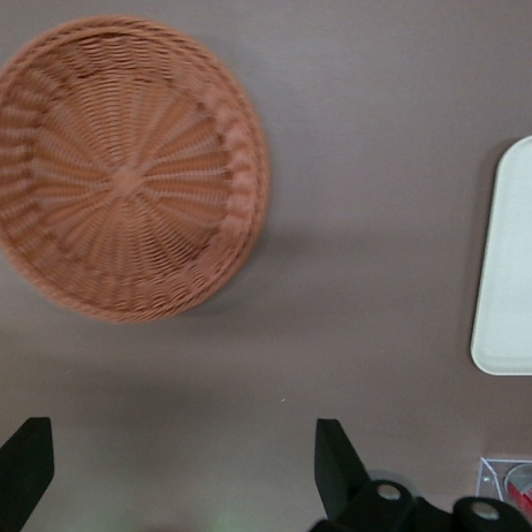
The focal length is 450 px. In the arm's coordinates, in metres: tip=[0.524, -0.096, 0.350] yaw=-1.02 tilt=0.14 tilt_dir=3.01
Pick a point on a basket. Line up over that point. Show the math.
Basket: at (121, 158)
Going straight down, the gripper lands at: (232, 254)
Error right in the picture ~ -0.120 m
Error up in the picture ~ 0.095 m
Picture right, in the arm's axes = (cos(yaw), sin(yaw)) = (cos(-1.02), sin(-1.02)) = (0.523, -0.852)
Picture up, in the arm's axes = (-sin(yaw), cos(yaw)) = (0.852, 0.523)
Move = error right * picture right + error up * picture up = -0.120 * (0.523, -0.852) + 0.095 * (0.852, 0.523) = (0.018, 0.152) m
Target = tip + move = (0.524, -0.096) + (0.018, 0.152) = (0.542, 0.056) m
Length of the move = sqrt(0.018**2 + 0.152**2) = 0.153 m
Lined up to begin with (within 0.02 m)? 0.153 >= 0.02, so no
